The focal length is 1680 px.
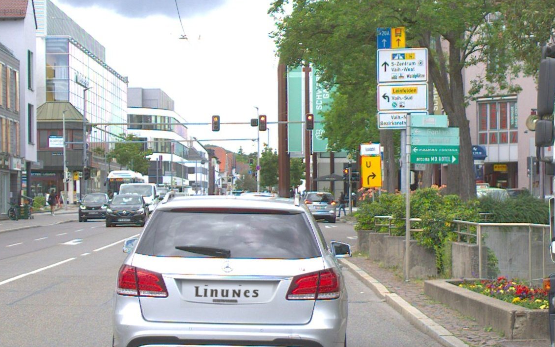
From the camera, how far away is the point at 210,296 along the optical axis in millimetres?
12019

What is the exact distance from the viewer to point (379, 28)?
5131cm

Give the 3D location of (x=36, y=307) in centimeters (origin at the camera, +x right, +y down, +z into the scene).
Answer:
(-314, 173, 2184)

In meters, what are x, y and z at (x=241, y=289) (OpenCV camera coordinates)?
(-0.26, 0.82, 11.96)

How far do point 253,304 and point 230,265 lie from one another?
0.35 meters

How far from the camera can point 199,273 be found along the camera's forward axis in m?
11.9

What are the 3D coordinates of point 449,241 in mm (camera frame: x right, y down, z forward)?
(2901, 1136, 28236)

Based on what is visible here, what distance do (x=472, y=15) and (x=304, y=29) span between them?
219 inches

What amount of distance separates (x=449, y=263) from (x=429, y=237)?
422 centimetres

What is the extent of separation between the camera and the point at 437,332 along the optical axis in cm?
1857

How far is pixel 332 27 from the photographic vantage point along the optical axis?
169ft

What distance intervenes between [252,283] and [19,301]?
11.1m

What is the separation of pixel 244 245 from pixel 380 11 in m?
37.7

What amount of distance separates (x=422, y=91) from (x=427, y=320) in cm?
2952

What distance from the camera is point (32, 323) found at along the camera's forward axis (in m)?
19.0

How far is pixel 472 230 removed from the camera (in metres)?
27.6

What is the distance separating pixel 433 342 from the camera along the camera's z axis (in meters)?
17.5

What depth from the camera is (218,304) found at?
11.9 m
